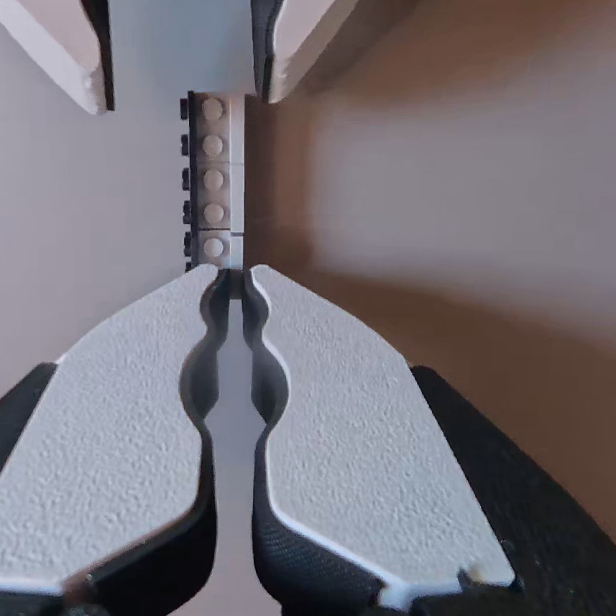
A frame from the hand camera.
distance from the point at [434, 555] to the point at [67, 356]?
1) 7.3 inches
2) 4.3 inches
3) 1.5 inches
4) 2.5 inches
4
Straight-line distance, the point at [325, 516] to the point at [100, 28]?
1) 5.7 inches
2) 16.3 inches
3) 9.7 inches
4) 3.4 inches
4
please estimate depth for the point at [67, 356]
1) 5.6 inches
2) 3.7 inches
2
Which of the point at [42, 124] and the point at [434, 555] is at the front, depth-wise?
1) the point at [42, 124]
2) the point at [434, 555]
2
